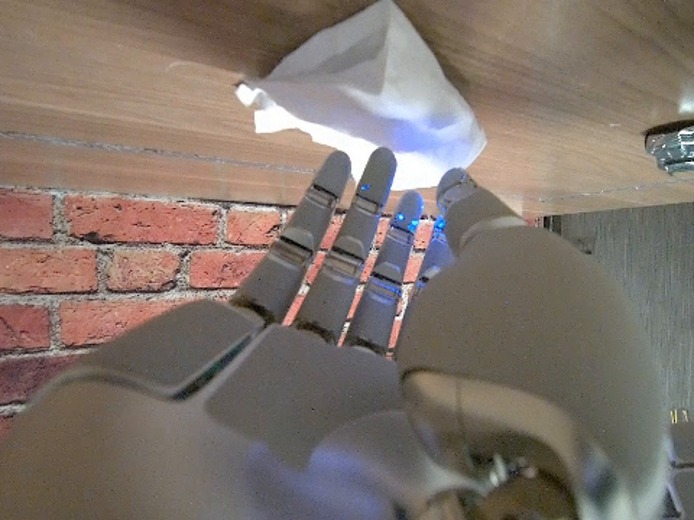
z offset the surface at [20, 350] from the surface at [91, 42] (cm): 33.6
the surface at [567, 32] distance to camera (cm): 11.4
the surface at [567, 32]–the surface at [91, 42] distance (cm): 18.8
